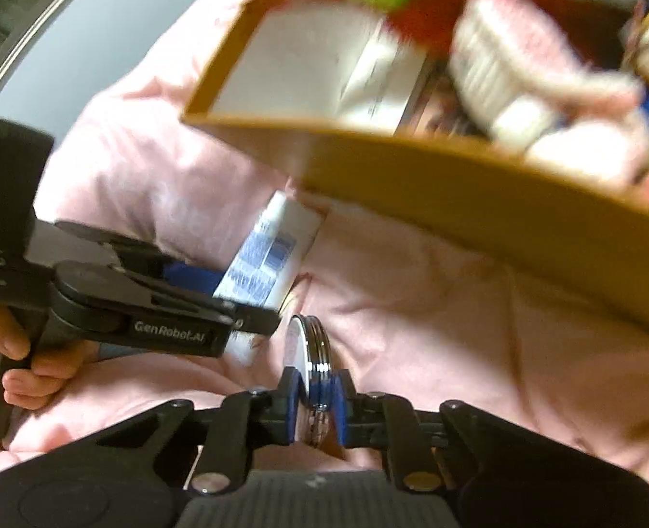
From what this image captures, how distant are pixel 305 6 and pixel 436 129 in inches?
3.85

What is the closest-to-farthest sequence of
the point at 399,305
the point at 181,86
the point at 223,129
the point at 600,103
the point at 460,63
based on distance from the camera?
the point at 600,103
the point at 460,63
the point at 223,129
the point at 399,305
the point at 181,86

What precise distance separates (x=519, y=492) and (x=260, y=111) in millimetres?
205

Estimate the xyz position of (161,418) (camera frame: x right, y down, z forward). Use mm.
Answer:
(-39, 36, 74)

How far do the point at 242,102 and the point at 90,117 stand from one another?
16.2 centimetres

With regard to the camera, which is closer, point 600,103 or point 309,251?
point 600,103

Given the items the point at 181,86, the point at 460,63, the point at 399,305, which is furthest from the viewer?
the point at 181,86

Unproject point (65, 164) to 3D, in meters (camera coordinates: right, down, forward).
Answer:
(-0.206, -0.085, 0.229)

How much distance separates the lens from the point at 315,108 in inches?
8.59

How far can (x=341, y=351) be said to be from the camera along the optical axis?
0.649 ft

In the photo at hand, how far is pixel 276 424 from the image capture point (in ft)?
0.278

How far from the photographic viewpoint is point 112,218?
0.223 m

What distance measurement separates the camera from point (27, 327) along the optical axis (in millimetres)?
140

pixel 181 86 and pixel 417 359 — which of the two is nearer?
pixel 417 359

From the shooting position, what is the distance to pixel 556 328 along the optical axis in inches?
5.12

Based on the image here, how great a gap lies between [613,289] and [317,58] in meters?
0.207

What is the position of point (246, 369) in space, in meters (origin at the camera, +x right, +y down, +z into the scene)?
(-0.053, 0.071, 0.234)

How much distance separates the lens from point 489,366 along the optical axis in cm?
14.5

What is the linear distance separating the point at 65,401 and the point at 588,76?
0.292 meters

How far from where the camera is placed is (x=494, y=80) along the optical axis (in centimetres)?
10.7

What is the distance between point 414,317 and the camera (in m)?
0.176

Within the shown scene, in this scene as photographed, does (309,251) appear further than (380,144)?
Yes

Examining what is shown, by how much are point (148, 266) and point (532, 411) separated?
0.229m
